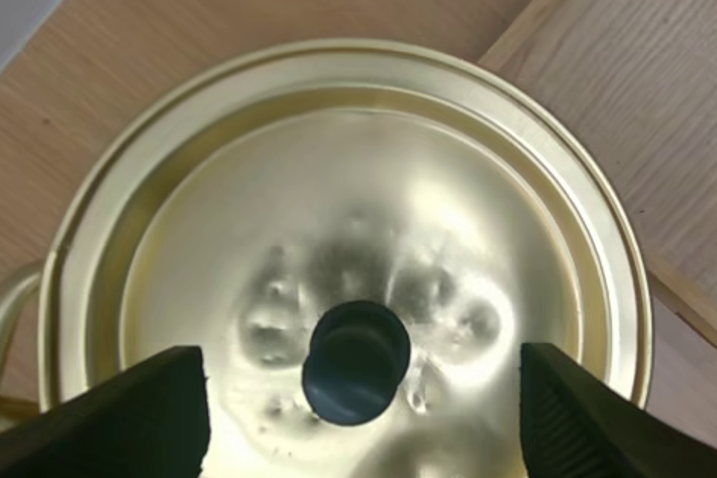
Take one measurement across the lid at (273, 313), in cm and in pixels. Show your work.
Physical size ≈ 16.6 cm
Endpoints: (43, 313), (649, 313)
Apparent size = 649 − 43 = 606 px
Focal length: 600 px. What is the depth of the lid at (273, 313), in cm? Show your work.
Distance from the camera = focal length × physical size ÷ apparent size = 600 × 16.6 ÷ 606 = 16.4 cm
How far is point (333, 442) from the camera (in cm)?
16.8
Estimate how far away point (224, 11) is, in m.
0.244
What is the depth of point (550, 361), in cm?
9.9
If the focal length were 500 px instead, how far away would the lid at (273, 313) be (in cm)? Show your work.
Distance from the camera = focal length × physical size ÷ apparent size = 500 × 16.6 ÷ 606 = 13.7 cm
